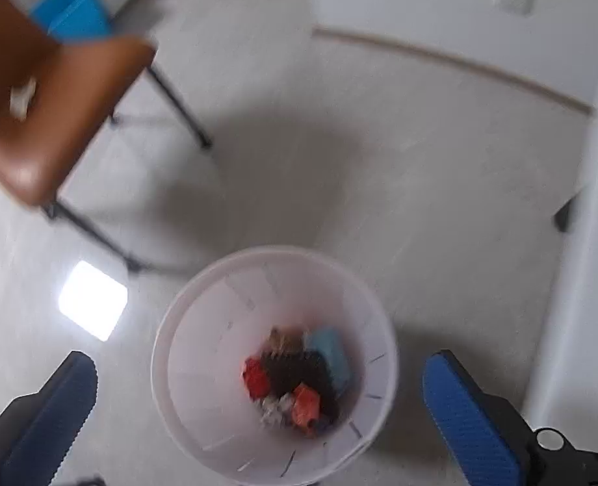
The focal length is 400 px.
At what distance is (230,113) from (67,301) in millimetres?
789

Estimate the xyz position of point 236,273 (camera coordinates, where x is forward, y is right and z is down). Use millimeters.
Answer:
(461, -72, 36)

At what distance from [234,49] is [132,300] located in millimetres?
958

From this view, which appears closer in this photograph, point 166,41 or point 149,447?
point 149,447

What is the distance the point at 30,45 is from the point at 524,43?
4.603 feet

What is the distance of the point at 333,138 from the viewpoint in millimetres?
1128

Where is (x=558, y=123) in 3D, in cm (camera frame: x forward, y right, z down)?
(103.0, 82.3, -36.7)

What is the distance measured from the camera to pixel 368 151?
109.2cm

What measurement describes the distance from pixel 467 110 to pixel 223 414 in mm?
1059

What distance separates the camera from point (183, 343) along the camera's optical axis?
0.455 m

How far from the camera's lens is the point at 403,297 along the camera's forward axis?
930 mm

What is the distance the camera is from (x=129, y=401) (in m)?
0.933

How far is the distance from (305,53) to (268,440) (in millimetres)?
1208

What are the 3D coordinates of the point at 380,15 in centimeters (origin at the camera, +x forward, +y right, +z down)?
(112.6, 27.8, -72.5)

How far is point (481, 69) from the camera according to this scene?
3.717ft

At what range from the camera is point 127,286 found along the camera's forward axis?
1.058 metres

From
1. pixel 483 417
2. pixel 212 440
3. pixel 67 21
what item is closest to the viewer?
pixel 483 417

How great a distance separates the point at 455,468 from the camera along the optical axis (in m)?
0.753

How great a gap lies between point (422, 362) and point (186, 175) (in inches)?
33.03

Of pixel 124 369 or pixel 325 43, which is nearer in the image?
pixel 124 369

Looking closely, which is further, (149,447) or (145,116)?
(145,116)

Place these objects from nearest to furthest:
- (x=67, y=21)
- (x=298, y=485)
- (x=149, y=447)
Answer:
1. (x=298, y=485)
2. (x=149, y=447)
3. (x=67, y=21)

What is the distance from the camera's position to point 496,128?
1055 mm
